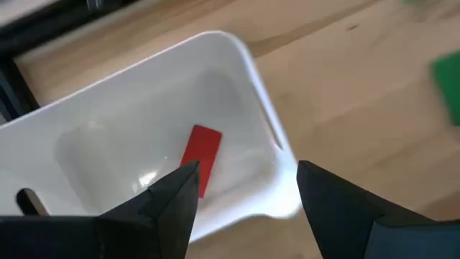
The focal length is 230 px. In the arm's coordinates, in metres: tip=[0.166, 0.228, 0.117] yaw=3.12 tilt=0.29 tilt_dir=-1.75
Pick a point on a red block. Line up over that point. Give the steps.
Red block: pixel (202, 148)
Spot straight below the gripper: (236, 142)
Gap right in the image ≈ -0.034 m
Gap up in the image ≈ -0.005 m
Image right, in the arm's axes = (cos(yaw), sin(yaw)) = (cos(3.12), sin(3.12)) = (-1.000, 0.022)
Image up, in the arm's axes = (-sin(yaw), cos(yaw)) = (-0.022, -1.000)
Move = gap right · image right + gap up · image up = -0.034 · (-1.000, 0.022) + (-0.005) · (-0.022, -1.000) = (0.034, 0.004) m
Goal = tip + move = (0.166, 0.228) + (0.034, 0.004) = (0.200, 0.232) m
Distance to move = √(0.034² + 0.004²) = 0.034 m
Already lined up (within 0.02 m)? 0.034 ≥ 0.02, so no
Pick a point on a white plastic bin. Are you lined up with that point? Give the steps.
White plastic bin: pixel (88, 150)
Spot straight below the gripper: (236, 142)
Gap right in the image ≈ -0.146 m
Gap up in the image ≈ -0.006 m
Image right, in the arm's axes = (cos(yaw), sin(yaw)) = (cos(3.12), sin(3.12)) = (-1.000, 0.022)
Image up, in the arm's axes = (-sin(yaw), cos(yaw)) = (-0.022, -1.000)
Move = gap right · image right + gap up · image up = -0.146 · (-1.000, 0.022) + (-0.006) · (-0.022, -1.000) = (0.146, 0.003) m
Goal = tip + move = (0.166, 0.228) + (0.146, 0.003) = (0.312, 0.231) m
Distance to move = √(0.146² + 0.003²) = 0.146 m
Lined up (within 0.02 m)? 0.146 ≥ 0.02, so no
